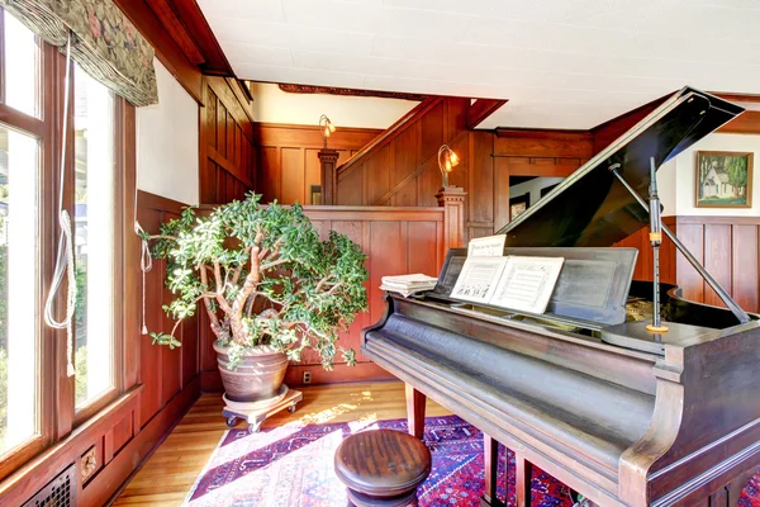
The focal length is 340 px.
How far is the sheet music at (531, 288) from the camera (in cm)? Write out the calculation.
Edge pixels: (489, 303), (563, 258)
Actual size ≈ 33.5 cm
Size in the image = √((563 - 489)² + (303 - 258)²) = 87 px
Distance from the camera = focal length · actual size / size in the image = 340 · 33.5 / 87 = 130.9 cm
